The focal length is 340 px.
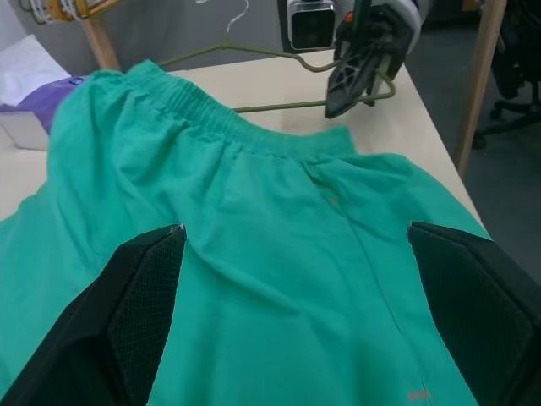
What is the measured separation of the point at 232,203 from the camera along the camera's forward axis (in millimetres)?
244

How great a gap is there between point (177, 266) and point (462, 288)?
0.074 m

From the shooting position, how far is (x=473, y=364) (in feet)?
0.238

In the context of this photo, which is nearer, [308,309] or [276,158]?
[308,309]

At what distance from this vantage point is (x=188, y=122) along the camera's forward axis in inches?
10.73

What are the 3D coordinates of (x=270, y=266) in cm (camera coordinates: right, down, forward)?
(0.1, 4.0, 21.7)

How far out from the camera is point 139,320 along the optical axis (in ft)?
0.225

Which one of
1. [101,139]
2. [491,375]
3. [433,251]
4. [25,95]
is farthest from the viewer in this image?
[25,95]

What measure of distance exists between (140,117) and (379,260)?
20.4cm

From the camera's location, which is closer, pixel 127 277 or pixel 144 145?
pixel 127 277

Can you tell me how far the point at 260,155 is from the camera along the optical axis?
0.284 m

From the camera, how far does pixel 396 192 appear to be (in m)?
0.253

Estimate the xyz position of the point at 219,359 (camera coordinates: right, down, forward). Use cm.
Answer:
(-2.7, 8.4, 18.0)

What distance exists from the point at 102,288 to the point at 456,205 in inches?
9.37

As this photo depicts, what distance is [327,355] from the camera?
0.177 m

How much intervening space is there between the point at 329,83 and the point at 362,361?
0.240m

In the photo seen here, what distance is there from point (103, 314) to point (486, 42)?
0.920m

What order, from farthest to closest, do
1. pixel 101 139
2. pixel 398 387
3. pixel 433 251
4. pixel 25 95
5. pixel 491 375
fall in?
pixel 25 95 > pixel 101 139 > pixel 398 387 > pixel 433 251 > pixel 491 375

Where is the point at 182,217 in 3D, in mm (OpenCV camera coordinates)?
(-61, 9, 236)

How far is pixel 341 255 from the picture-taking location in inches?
9.06

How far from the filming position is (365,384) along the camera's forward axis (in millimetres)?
165

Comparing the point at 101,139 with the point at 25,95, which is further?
the point at 25,95

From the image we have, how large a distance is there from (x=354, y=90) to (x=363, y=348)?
217 mm
